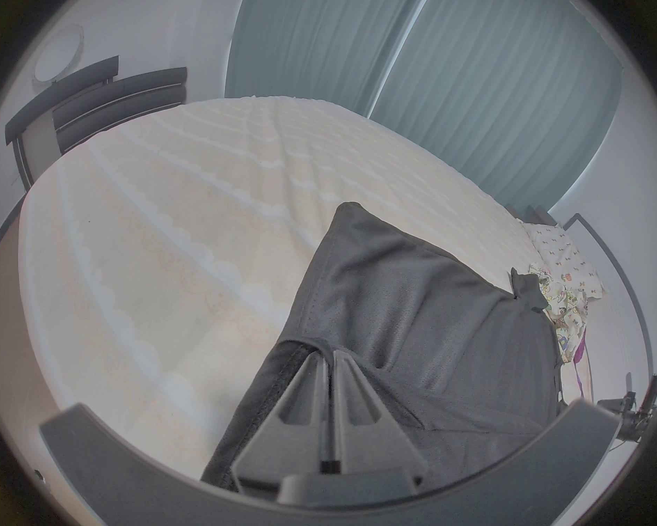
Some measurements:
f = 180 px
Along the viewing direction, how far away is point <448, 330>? Looking through the camera, point <448, 330> is about 14.4 centimetres away.
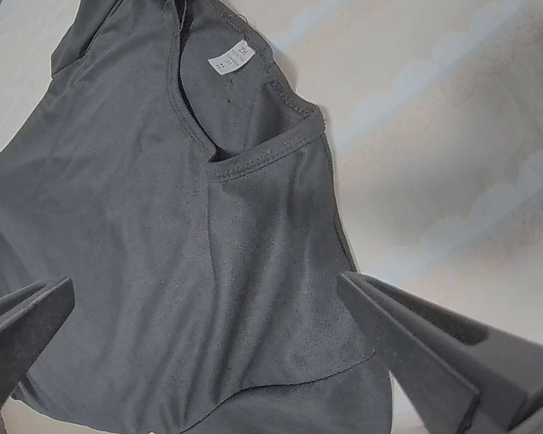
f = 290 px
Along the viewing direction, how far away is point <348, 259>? Looking through the camera, point <348, 259> is about 16.2 centimetres away.
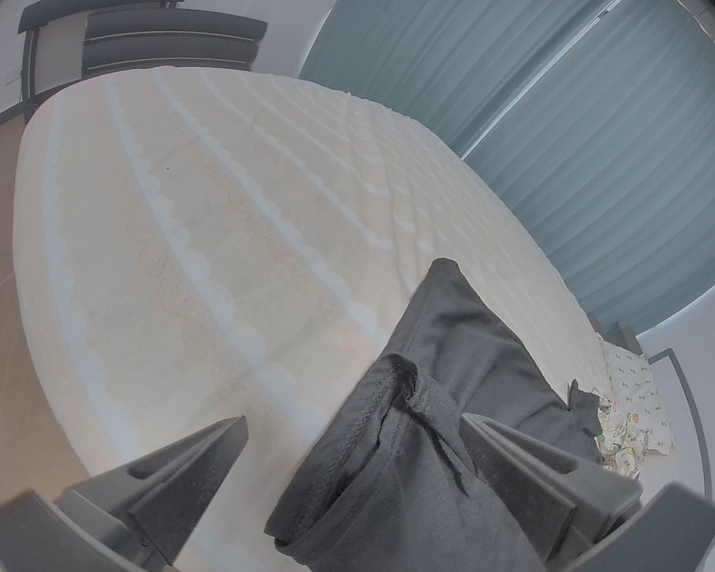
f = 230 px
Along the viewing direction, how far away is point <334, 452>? Looking through the camera, point <334, 452> is about 9.9 centimetres away.
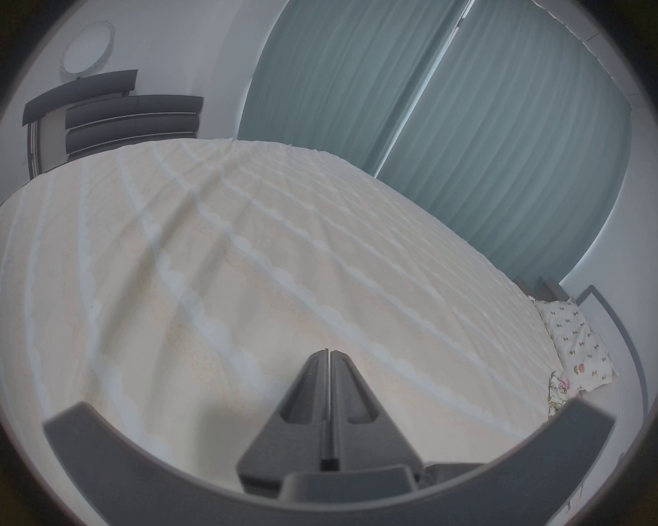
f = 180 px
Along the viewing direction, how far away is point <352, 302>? Looking through the camera, point <352, 302> is about 17.5 centimetres away.
